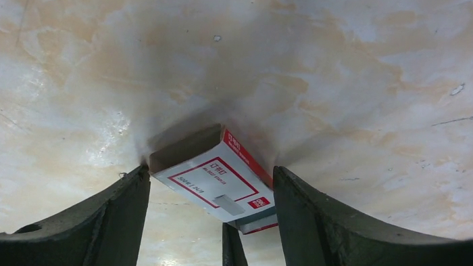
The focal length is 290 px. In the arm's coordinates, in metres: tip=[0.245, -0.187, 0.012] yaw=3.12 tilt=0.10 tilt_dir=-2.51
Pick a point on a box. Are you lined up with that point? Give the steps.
Box: pixel (205, 166)
Spot straight below the gripper: (209, 171)
Error right in the image: about -0.002 m
Error up in the image: about 0.018 m
Image right, in the arm's axes = (cos(yaw), sin(yaw)) = (cos(3.12), sin(3.12)) = (-1.000, 0.022)
Image up, in the arm's axes = (-sin(yaw), cos(yaw)) = (-0.022, -1.000)
Move = error right * image right + error up * image up = -0.002 * (-1.000, 0.022) + 0.018 * (-0.022, -1.000) = (0.002, -0.018) m
Target = tip + move = (0.245, -0.187) + (0.002, -0.018) = (0.247, -0.205) m
Length of the move = sqrt(0.002^2 + (-0.018)^2) = 0.018 m
Lined up (within 0.02 m)? 0.018 < 0.02, so yes
